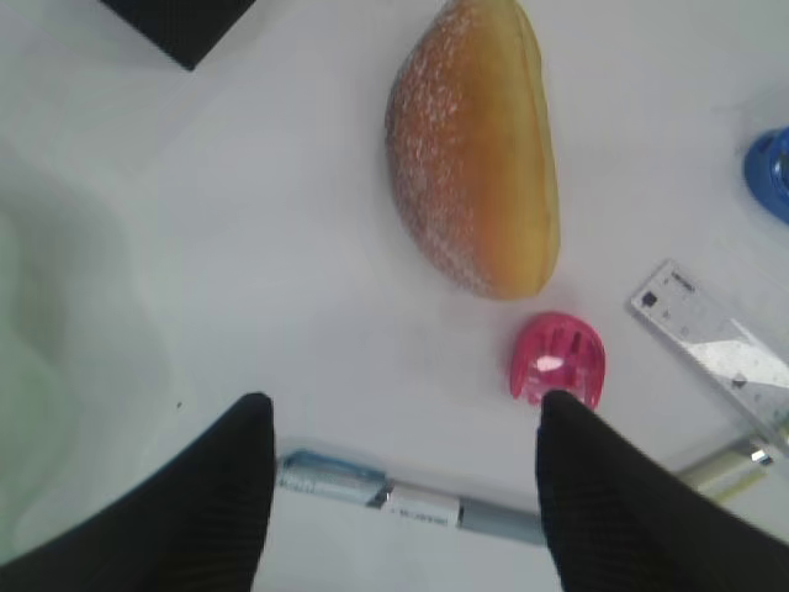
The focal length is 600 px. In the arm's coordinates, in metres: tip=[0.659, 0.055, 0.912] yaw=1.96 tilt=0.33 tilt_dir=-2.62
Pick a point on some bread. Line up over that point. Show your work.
Bread: at (470, 153)
Where the gripper would land: (417, 334)
Gap right in the image ≈ 0.018 m
Gap up in the image ≈ 0.070 m
Image right, in the arm's axes = (cos(yaw), sin(yaw)) = (cos(1.96), sin(1.96)) = (-0.379, 0.925)
Image up, in the arm's axes = (-sin(yaw), cos(yaw)) = (-0.925, -0.379)
Move = gap right × image right + gap up × image up = 0.018 × (-0.379, 0.925) + 0.070 × (-0.925, -0.379) = (-0.072, -0.010) m
Goal = tip + move = (0.659, 0.055) + (-0.072, -0.010) = (0.587, 0.045) m
Length of the move = √((-0.072)² + (-0.010)²) = 0.073 m
Lined up before the move (within 0.02 m)? 0.073 ≥ 0.02, so no
